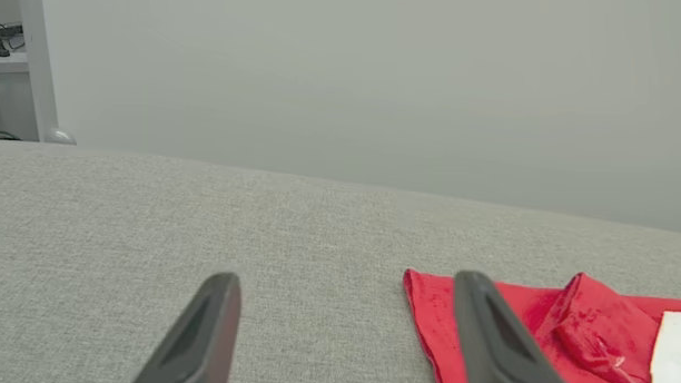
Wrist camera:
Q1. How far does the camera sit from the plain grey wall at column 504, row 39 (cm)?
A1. Looks like 62.3 cm.

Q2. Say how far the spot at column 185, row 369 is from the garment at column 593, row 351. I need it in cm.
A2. Around 25.7 cm, point to point.

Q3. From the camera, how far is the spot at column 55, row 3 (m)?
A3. I'd estimate 0.651 m.

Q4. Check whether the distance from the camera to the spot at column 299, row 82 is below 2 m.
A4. yes

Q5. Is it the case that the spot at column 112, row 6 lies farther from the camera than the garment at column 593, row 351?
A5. yes

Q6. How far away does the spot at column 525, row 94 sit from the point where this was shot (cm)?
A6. Roughly 64.9 cm from the viewpoint.

